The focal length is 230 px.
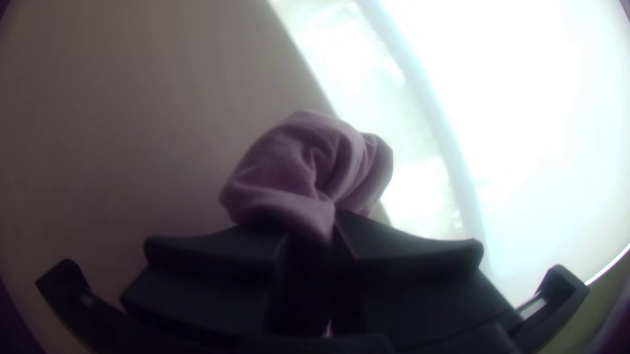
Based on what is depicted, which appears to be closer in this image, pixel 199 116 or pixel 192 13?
pixel 199 116

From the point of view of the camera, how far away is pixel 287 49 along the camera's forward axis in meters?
0.342

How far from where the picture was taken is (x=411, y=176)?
0.484m

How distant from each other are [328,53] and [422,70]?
8.51 inches

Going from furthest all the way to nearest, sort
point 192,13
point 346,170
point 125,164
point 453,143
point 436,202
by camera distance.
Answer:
point 436,202 → point 453,143 → point 192,13 → point 125,164 → point 346,170

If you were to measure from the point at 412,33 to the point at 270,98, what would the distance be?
34.3 cm

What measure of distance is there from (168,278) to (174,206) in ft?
0.379

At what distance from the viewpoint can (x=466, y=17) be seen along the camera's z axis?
326 mm

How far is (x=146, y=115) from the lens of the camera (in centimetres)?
13.4

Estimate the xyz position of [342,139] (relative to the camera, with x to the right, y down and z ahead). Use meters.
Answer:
(0.010, -0.004, 0.085)

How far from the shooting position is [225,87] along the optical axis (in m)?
0.211

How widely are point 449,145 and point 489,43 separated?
0.244 m

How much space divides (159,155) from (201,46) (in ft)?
0.439

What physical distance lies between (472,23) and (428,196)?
404mm

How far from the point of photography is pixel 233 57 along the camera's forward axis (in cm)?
23.6

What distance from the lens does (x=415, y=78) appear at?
1.392ft

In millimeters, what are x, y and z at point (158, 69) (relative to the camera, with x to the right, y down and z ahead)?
(-137, -71, 152)

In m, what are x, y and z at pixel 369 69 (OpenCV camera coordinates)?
(0.117, -0.176, 0.462)

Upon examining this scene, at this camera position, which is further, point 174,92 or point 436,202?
point 436,202

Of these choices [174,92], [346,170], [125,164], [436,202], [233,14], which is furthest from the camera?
[436,202]

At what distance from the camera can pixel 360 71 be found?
0.471m
